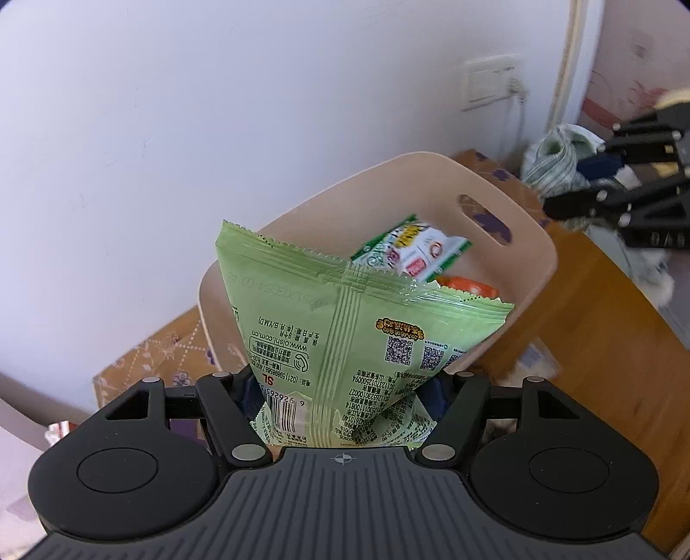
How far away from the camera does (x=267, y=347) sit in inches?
3.91

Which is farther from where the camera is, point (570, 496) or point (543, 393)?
point (543, 393)

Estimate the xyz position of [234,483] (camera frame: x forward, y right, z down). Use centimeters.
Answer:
(5.1, -2.2, 3.7)

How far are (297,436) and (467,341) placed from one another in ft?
0.228

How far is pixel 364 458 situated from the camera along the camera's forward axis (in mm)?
60

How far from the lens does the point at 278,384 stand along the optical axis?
0.104 meters

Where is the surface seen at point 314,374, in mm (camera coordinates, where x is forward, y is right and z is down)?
(102, -11, 28)

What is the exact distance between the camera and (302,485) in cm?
5.2

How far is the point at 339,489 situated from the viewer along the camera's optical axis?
0.169 ft

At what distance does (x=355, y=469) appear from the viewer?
0.057 metres

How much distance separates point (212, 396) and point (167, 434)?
23 mm

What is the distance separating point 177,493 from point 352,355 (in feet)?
0.218

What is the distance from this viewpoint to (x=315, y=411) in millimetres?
107

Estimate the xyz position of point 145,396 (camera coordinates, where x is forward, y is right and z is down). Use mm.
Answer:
(79, -62, 32)

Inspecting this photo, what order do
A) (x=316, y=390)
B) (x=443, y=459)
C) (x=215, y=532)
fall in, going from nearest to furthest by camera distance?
(x=215, y=532) < (x=443, y=459) < (x=316, y=390)

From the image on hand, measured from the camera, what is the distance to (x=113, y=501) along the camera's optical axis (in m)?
0.037

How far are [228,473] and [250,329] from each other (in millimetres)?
49

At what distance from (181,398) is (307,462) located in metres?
0.050

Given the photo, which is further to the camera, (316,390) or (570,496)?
(316,390)

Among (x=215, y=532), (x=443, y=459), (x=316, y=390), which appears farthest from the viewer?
(x=316, y=390)

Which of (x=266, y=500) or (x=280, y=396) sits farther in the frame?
(x=280, y=396)

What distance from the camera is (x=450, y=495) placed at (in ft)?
0.158
